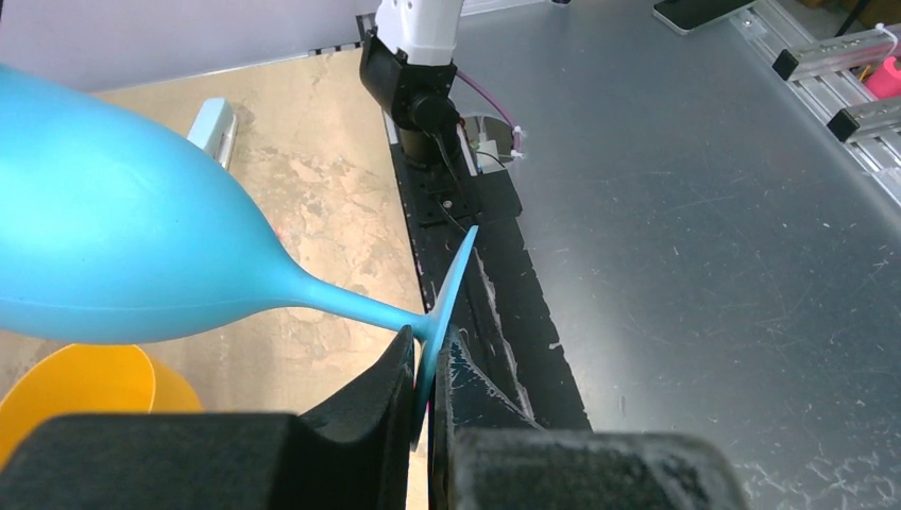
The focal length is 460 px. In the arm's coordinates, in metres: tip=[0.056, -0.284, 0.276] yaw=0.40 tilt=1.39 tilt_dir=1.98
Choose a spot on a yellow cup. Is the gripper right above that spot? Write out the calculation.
Yellow cup: pixel (91, 377)
Where the gripper would land: (463, 459)
Gap right in the image ≈ -0.224 m
Gap up in the image ≈ 0.027 m
Image right, in the arm's axes = (cos(yaw), sin(yaw)) = (cos(0.40), sin(0.40)) = (0.921, 0.389)
Image up, in the arm's axes = (-sin(yaw), cos(yaw)) = (-0.389, 0.921)
Move = gap right · image right + gap up · image up = -0.224 · (0.921, 0.389) + 0.027 · (-0.389, 0.921) = (-0.217, -0.062) m
Target = tip + move = (0.056, -0.284) + (-0.217, -0.062) = (-0.161, -0.346) m
Distance to move = √((-0.217)² + (-0.062)²) = 0.226 m
Lined up (within 0.02 m)? 0.226 ≥ 0.02, so no
